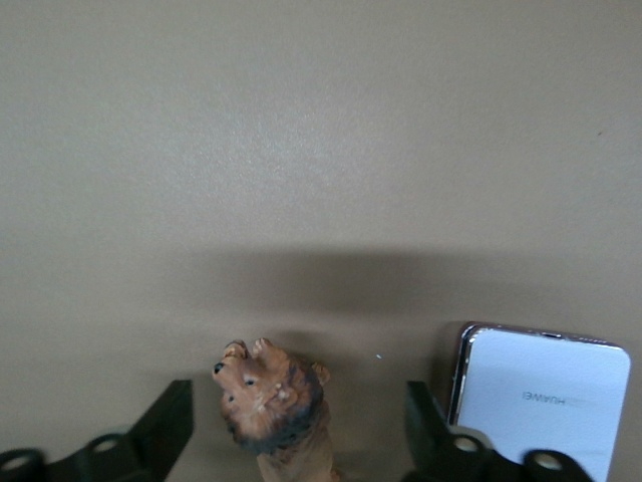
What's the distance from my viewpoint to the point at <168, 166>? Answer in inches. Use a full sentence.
From the lens, the point at <168, 166> is about 7.3 inches away.
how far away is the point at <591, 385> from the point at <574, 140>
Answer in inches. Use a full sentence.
A straight line from the point at <574, 140> to the point at <591, 385> would be 4.7 inches long.
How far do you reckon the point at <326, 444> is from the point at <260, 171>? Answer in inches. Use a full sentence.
The point at <326, 444> and the point at <260, 171> sit about 4.8 inches from each other.
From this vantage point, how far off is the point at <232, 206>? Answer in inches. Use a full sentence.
Along the camera's viewing axis, the point at <232, 206> is 7.4 inches out.
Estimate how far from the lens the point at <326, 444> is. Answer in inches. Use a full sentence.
The point at <326, 444> appears at a camera distance of 6.0 inches.
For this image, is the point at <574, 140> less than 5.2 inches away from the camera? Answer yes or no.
No.
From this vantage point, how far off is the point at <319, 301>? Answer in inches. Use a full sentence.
The z-distance from the camera to the point at <319, 301> is 7.6 inches.
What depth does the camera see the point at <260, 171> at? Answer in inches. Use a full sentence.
The distance between the lens and the point at <260, 171> is 7.3 inches.
